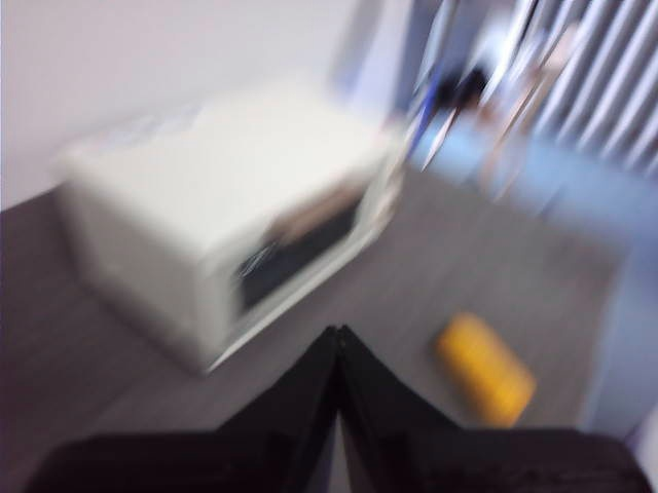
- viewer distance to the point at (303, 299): 62 centimeters
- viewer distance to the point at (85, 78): 66 centimeters
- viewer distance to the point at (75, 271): 61 centimeters
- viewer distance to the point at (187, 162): 48 centimeters
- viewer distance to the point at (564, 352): 62 centimeters
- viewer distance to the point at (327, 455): 10 centimeters
